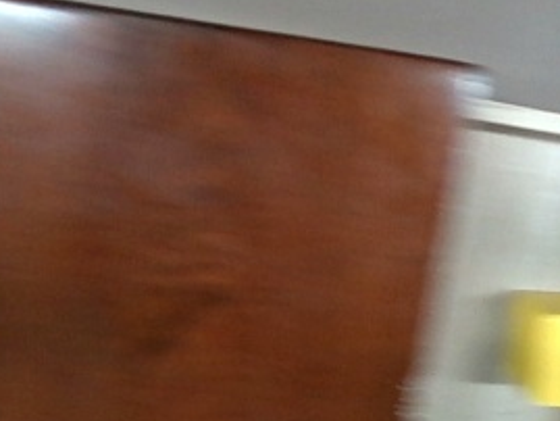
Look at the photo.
Please tell me the depth of pixel x=434, y=261 as seen from the camera.
~14 inches
Please tell me the depth of pixel x=213, y=317 as seen from the camera.
~14 inches
Please tell me the depth of pixel x=65, y=253 as seen from the camera.
~14 inches
Please tell me the depth of pixel x=492, y=367 as seen from the camera.
~23 inches
Please tell me the depth of pixel x=504, y=55 as seen from the camera.
~22 inches
Please tell me the depth of pixel x=463, y=315 as seen from the camera.
~23 inches
How far is pixel x=205, y=207 from me, looking through this camera?
~14 inches
I need the actual distance from pixel x=434, y=261 to pixel x=504, y=55, not the on-screen one.
~10 inches
